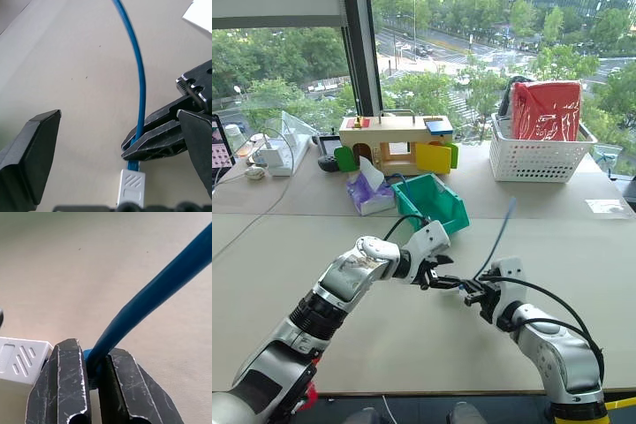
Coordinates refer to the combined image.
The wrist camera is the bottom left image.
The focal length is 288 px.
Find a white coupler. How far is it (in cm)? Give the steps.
Position in the image: (9, 362)
Endpoints: (2, 388), (12, 338)
Span in the image = √((12 - 2)² + (388 - 338)²) = 51 px
Real span ≈ 2.4 cm
Distance from the camera = focal length · real span / span in the image = 288 · 2.4 / 51 = 13.6 cm
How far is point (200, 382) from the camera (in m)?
0.106
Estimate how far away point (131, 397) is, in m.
0.068
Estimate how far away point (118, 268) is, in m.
0.144
